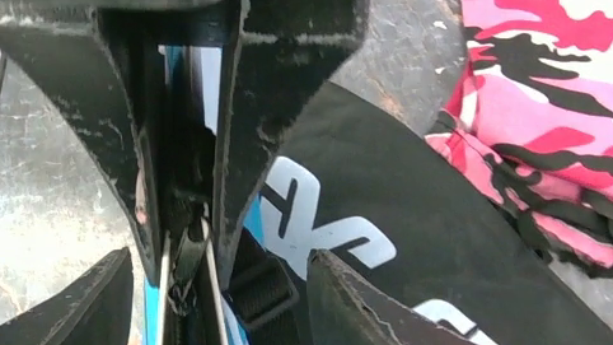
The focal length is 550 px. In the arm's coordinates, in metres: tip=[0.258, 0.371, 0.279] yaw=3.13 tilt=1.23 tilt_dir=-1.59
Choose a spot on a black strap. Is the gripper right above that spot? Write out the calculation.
Black strap: pixel (263, 297)
Going straight down, the gripper lands at: (220, 259)
Error right in the image ≈ 0.016 m
Error up in the image ≈ -0.003 m
Image right, in the arm's axes = (cos(yaw), sin(yaw)) = (cos(3.13), sin(3.13)) = (-1.000, 0.012)
Image up, in the arm's axes = (-sin(yaw), cos(yaw)) = (-0.012, -1.000)
Move = error right * image right + error up * image up = 0.016 * (-1.000, 0.012) + (-0.003) * (-0.012, -1.000) = (-0.016, 0.003) m
Goal = tip + move = (0.258, 0.371) + (-0.016, 0.003) = (0.242, 0.374) m
Length of the move = sqrt((-0.016)^2 + 0.003^2) = 0.016 m
Lined up (within 0.02 m)? 0.016 < 0.02, so yes
